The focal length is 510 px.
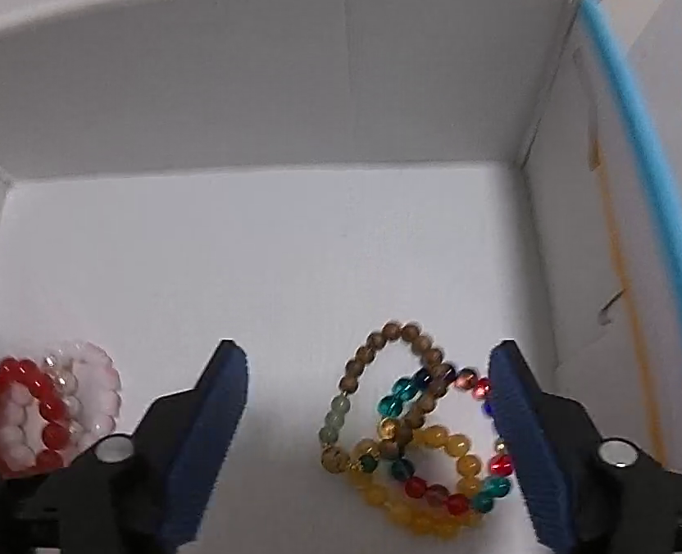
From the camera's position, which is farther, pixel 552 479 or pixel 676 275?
pixel 676 275

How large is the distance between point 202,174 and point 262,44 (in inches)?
3.96

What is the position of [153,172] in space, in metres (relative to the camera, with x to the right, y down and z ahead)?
(-0.110, -0.059, 0.276)

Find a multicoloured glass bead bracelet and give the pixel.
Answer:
(443, 436)

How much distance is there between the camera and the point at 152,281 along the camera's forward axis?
0.249 meters

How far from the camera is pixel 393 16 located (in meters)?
0.179

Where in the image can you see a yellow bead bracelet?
(426, 493)

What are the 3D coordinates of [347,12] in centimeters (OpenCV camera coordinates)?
(0.2, -10.2, 17.7)

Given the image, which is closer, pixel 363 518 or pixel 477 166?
pixel 363 518

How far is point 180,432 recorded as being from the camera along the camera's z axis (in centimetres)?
8.4

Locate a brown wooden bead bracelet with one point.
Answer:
[389, 391]

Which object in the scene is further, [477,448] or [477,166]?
[477,166]

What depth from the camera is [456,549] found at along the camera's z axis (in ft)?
0.615

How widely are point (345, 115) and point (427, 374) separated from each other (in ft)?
0.411

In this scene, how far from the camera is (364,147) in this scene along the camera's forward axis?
253mm

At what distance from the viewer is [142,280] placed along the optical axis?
25.0cm

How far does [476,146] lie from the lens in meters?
0.248

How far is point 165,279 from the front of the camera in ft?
0.817

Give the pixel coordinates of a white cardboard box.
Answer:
[246, 88]

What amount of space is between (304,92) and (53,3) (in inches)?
4.93

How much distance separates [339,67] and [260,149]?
0.071 metres
